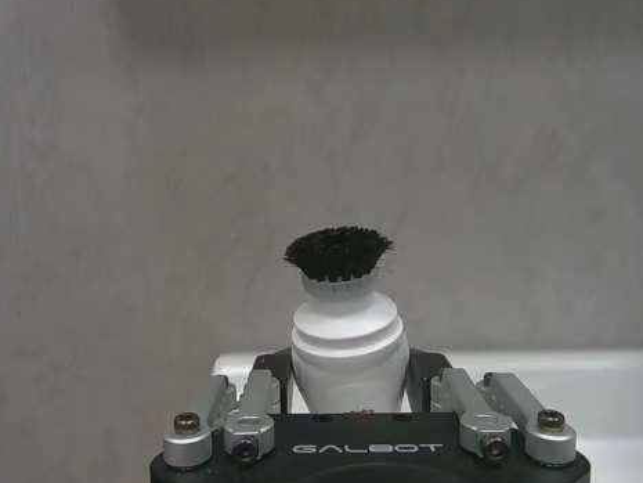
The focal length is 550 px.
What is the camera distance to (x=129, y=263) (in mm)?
439

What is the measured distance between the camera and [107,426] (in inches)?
18.96

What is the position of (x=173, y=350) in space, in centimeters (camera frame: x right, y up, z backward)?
(-12.5, -9.2, -45.8)

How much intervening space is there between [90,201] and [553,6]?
1.225 feet

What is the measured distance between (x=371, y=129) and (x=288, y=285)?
5.50 inches

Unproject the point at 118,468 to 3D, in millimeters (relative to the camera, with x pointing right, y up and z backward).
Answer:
(-186, -207, -493)

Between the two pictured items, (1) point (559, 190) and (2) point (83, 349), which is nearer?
(1) point (559, 190)

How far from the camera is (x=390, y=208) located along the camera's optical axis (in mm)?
420

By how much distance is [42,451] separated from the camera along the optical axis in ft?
1.613

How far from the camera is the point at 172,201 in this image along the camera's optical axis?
42.4 cm

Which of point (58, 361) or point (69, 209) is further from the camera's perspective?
point (58, 361)

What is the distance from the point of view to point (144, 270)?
44.0 cm

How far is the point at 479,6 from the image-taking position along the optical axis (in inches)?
14.94

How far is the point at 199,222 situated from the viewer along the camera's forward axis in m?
0.428

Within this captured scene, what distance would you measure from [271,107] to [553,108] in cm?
20.8

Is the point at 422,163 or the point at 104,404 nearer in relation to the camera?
the point at 422,163

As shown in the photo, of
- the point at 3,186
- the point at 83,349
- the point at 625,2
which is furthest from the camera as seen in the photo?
the point at 83,349

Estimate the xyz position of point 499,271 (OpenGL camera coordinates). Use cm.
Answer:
(14.2, -2.4, -43.1)

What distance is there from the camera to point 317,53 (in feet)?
1.284

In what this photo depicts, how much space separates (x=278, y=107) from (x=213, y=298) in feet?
0.531

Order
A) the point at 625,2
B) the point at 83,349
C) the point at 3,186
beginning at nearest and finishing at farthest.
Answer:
1. the point at 625,2
2. the point at 3,186
3. the point at 83,349

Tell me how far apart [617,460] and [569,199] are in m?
0.204

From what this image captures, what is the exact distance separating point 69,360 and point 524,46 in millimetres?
443
